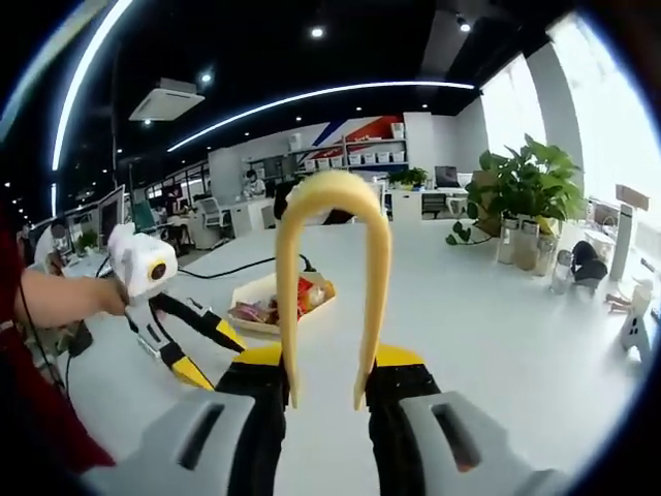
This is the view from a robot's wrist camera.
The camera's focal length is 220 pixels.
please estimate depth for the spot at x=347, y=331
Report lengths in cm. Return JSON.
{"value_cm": 32.8}
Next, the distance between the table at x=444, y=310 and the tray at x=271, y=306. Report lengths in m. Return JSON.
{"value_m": 0.316}
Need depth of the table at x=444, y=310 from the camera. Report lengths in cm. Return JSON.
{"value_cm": 33.3}
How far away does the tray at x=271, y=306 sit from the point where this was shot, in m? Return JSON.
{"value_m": 0.386}
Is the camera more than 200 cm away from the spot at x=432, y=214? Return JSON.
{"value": true}
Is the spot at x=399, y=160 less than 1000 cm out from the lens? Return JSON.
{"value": true}
